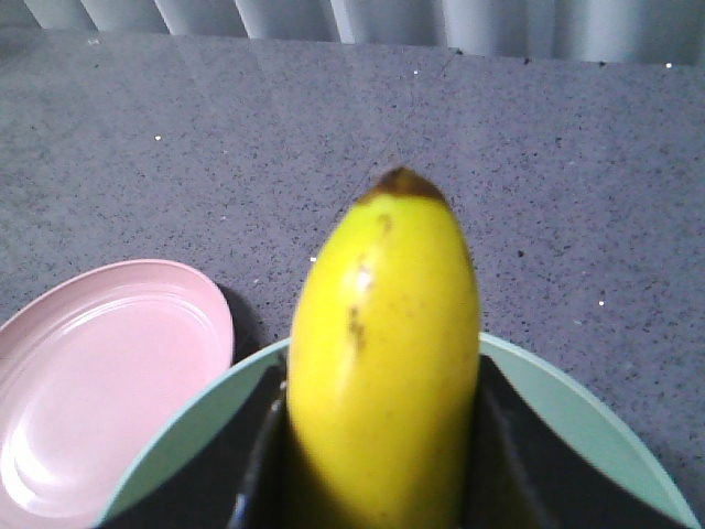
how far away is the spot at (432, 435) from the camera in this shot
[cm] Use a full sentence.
The distance from the camera to the spot at (432, 435) is 9.0 centimeters.
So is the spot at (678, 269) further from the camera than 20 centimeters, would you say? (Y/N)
Y
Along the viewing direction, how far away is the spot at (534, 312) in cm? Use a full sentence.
As far as I can tell, the spot at (534, 312) is 31.8 centimeters from the camera.
